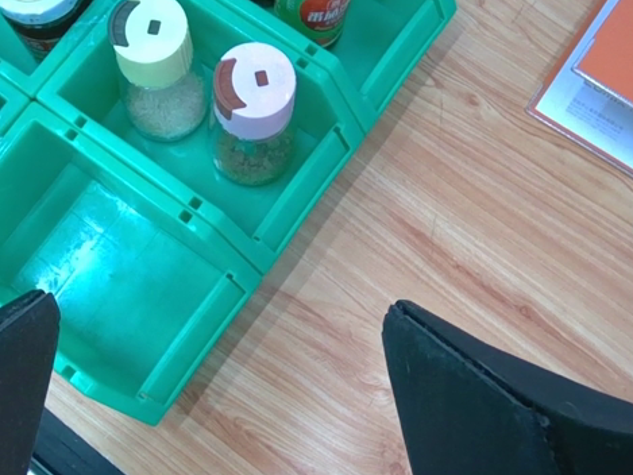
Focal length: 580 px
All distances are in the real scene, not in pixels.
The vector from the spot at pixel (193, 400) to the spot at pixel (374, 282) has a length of 6.0 in.
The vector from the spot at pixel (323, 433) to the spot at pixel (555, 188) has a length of 9.6 in.
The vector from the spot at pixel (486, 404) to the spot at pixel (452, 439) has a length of 0.6 in.
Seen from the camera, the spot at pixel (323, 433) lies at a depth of 15.7 in.
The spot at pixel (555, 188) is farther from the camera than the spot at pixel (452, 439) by 13.7 in.
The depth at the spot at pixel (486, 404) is 3.8 in.
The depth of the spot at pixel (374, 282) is 16.7 in.
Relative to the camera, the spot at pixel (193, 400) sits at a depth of 15.4 in.
